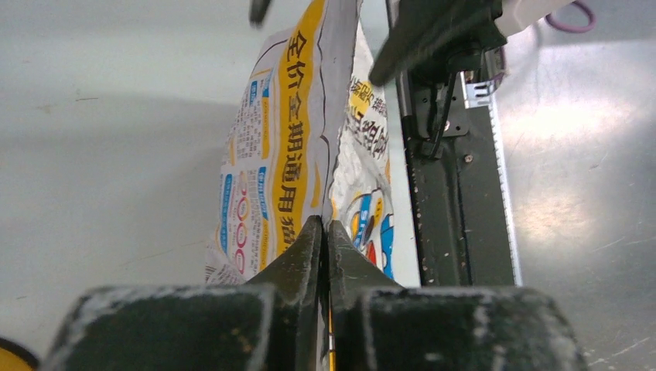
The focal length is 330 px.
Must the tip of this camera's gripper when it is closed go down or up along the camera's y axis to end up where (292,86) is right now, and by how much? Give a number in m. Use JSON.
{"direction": "up", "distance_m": 0.074}

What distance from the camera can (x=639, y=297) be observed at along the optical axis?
0.445 meters

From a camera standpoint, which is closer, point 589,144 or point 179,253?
point 179,253

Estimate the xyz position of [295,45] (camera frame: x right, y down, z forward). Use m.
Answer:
(-0.019, -0.079, 0.186)

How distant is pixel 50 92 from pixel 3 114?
0.057m

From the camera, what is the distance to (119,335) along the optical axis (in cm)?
3.1

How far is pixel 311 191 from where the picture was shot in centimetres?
15.6

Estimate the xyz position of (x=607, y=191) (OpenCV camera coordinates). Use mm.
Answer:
(384, 7, 455)

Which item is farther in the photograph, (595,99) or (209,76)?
(595,99)

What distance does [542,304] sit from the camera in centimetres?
3.4

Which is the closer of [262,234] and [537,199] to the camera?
[262,234]

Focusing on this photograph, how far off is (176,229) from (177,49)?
227 millimetres

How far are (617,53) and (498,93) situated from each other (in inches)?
7.73

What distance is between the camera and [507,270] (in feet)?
1.413

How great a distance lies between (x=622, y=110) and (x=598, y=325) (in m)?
0.299

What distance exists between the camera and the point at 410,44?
129 mm

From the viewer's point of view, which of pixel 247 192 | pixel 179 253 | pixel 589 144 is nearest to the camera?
pixel 247 192

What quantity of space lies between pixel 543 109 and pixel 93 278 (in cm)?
61.6

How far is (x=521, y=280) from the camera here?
43.3 cm

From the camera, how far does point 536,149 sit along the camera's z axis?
0.452 m

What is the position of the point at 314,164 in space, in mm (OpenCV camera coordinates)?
(-7, -10, 157)

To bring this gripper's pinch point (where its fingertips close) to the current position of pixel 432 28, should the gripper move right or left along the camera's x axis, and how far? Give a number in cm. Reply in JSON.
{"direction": "right", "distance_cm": 4.0}

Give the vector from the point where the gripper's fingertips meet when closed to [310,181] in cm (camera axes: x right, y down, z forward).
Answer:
(-0.7, -2.0, 0.8)

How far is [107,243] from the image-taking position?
1.279 feet

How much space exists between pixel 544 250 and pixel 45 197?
627mm

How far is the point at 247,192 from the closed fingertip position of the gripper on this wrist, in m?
0.091

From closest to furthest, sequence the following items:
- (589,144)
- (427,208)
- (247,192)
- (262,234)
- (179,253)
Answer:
(262,234)
(247,192)
(179,253)
(427,208)
(589,144)
